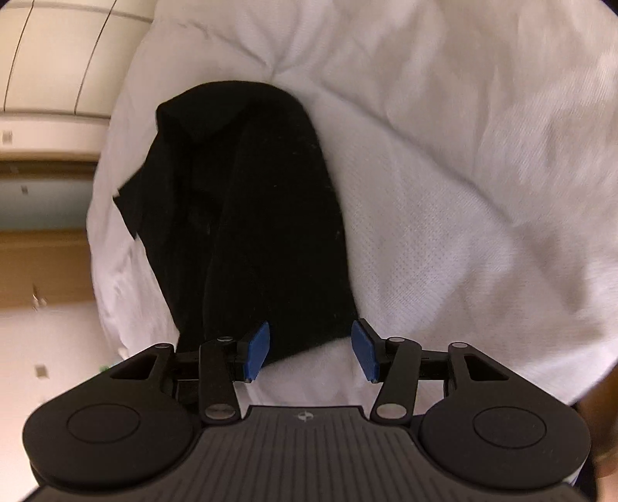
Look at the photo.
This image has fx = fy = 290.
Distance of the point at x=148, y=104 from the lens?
38.3 centimeters
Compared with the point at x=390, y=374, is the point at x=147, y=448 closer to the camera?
yep
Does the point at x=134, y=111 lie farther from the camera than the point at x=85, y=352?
nope
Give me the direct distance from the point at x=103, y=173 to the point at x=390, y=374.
81.5 centimeters
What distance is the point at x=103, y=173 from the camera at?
59.4 centimeters
